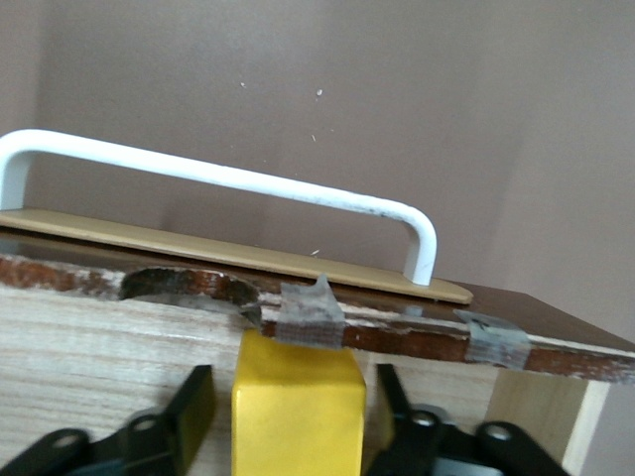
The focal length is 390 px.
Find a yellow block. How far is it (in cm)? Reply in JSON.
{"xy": [299, 397], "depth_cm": 13.3}
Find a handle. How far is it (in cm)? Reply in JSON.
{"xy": [16, 143], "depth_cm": 12.6}
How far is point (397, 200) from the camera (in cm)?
30.4
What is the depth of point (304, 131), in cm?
28.3
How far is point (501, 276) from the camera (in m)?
0.33
